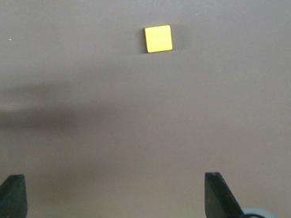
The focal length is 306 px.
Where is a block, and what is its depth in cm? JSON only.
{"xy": [157, 39], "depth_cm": 63.2}
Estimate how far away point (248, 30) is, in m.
0.655
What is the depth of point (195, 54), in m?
0.665
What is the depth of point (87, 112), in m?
0.689
